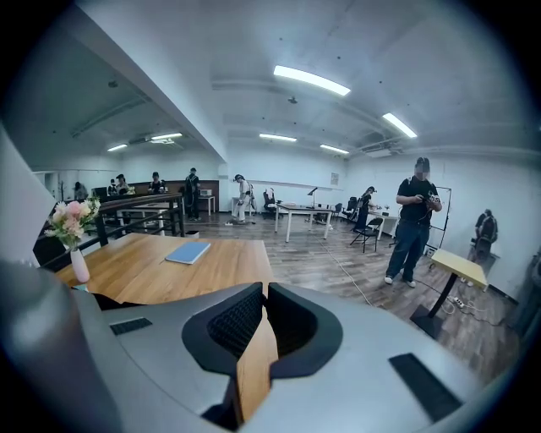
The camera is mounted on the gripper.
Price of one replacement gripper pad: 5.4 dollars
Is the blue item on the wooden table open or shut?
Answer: Shut, lying flat
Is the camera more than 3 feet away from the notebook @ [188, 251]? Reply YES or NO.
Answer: NO
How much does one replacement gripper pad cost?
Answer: 5.4 dollars
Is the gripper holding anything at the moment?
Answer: No, the gripper doesn't appear to be holding anything.
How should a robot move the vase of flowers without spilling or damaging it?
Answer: Grip the vase gently around its body, keep it upright and avoid squashing the blooms.
